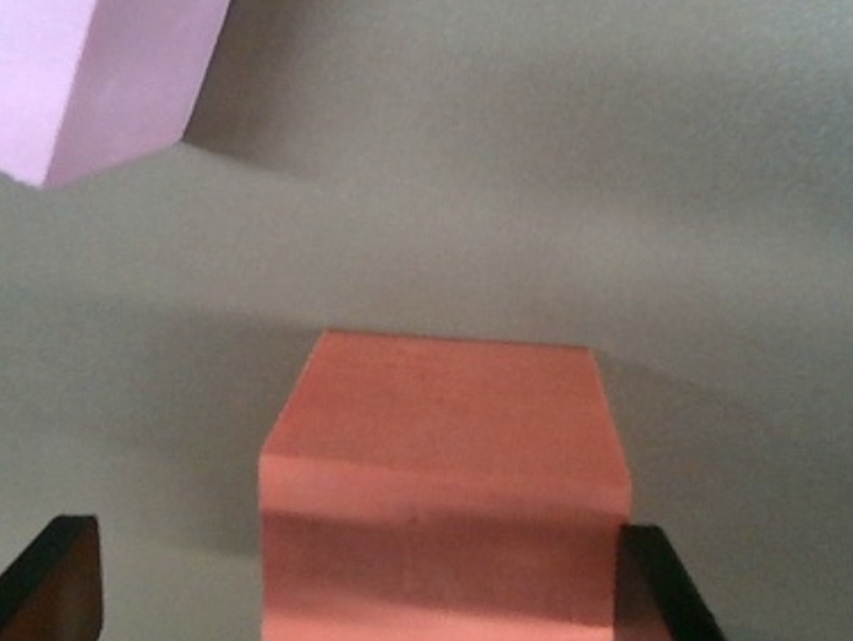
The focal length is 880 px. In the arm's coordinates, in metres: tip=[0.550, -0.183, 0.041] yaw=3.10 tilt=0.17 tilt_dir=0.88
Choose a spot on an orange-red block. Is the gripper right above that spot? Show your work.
Orange-red block: at (440, 547)
Going straight down, the gripper lands at: (359, 570)
Offset right in the picture ≈ 0.016 m
Offset up in the picture ≈ 0.013 m
Picture right, in the arm's axes = (cos(yaw), sin(yaw)) = (cos(3.10), sin(3.10)) = (-0.999, 0.042)
Picture up, in the arm's axes = (-sin(yaw), cos(yaw)) = (-0.042, -0.999)
Move = offset right × picture right + offset up × picture up = 0.016 × (-0.999, 0.042) + 0.013 × (-0.042, -0.999) = (-0.017, -0.012) m
New position = tip + move = (0.550, -0.183) + (-0.017, -0.012) = (0.533, -0.195) m
Distance to move = √((-0.017)² + (-0.012)²) = 0.021 m
Lined up (within 0.02 m)? 0.021 ≥ 0.02, so no
